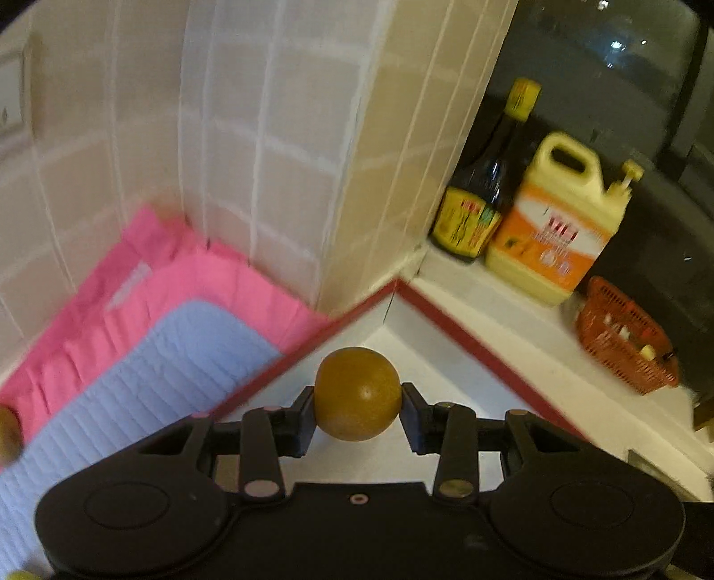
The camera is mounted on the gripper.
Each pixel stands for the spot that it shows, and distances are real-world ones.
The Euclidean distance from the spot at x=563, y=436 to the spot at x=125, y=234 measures thirty-six centimetres.
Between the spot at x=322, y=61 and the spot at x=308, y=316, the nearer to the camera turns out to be the spot at x=322, y=61.
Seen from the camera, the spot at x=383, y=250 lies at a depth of thirty-four centimetres.
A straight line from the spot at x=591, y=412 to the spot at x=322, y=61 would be fifty-one centimetres long.
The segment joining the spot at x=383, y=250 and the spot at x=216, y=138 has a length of twenty centimetres.
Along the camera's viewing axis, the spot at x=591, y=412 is thirty-eight centimetres out.
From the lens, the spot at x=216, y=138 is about twenty-four centimetres away.
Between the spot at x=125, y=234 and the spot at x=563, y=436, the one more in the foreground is the spot at x=563, y=436.
